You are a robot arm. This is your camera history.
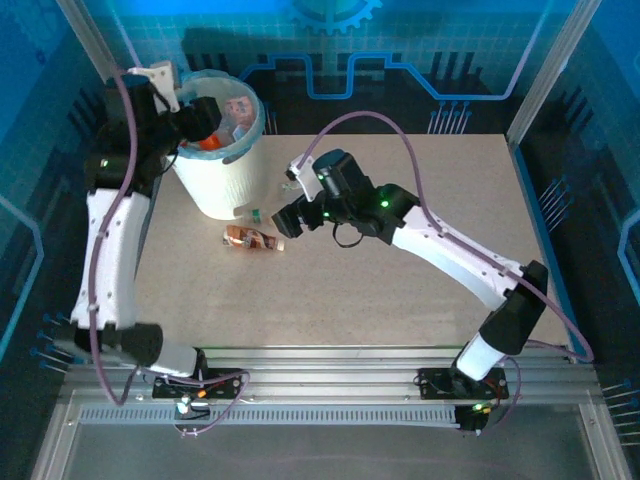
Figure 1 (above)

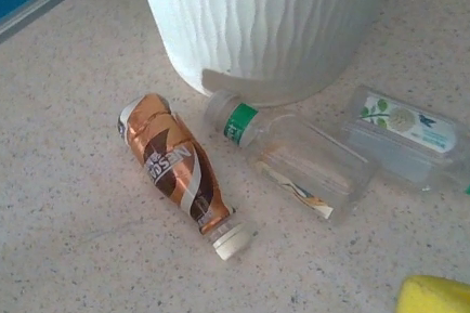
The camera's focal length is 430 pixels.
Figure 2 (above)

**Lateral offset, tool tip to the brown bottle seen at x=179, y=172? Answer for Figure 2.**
left by 5 mm

